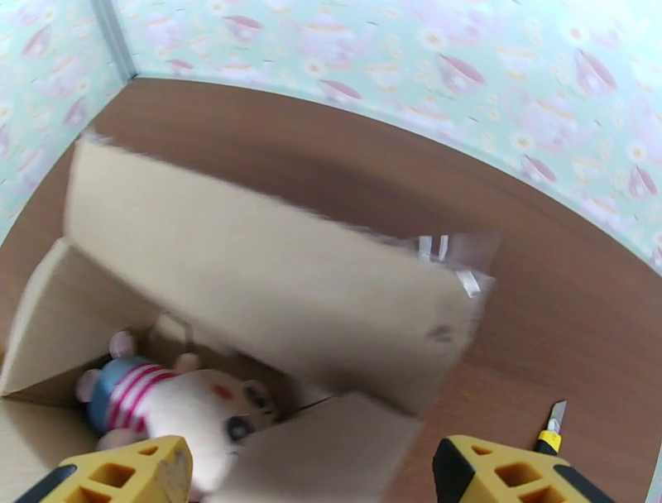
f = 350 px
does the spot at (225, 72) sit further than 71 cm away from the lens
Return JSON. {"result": false}
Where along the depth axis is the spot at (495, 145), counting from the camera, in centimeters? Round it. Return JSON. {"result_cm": 43}
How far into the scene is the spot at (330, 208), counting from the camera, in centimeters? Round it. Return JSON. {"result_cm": 38}
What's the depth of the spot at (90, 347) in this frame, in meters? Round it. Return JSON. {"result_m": 0.24}
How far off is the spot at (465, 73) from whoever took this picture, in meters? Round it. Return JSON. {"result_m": 0.35}
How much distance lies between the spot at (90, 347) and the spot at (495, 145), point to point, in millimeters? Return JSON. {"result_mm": 546}
